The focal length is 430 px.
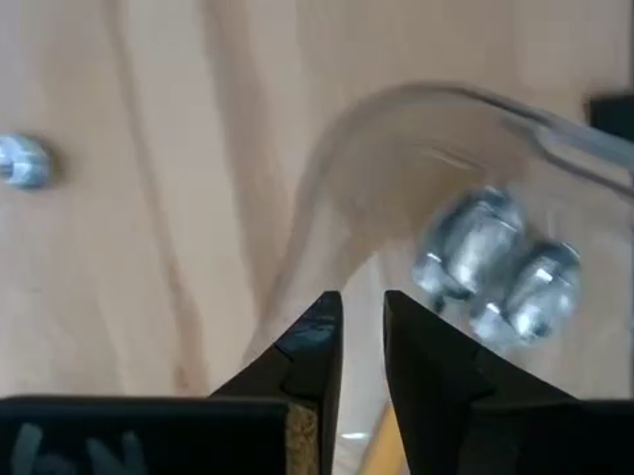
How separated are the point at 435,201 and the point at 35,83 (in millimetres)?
217

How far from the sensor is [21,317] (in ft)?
0.853

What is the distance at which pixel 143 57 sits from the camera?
21.3 centimetres

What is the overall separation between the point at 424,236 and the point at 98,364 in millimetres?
207

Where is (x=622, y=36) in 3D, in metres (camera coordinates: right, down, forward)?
(0.128, -0.085, 0.178)

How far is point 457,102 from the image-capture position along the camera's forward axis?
0.194 meters

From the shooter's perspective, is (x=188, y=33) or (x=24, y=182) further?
(x=24, y=182)

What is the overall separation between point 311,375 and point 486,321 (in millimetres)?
155

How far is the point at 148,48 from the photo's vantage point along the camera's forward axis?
8.34 inches

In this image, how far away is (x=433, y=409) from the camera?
0.071m

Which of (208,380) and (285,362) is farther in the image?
(208,380)

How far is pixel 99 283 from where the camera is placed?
0.245 meters

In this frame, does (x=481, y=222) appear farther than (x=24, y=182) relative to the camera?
No

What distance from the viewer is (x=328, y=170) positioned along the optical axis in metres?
0.210

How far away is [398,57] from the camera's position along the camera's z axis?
194 mm

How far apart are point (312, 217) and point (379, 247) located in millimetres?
37

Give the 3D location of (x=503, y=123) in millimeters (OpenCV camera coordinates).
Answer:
(84, -52, 192)
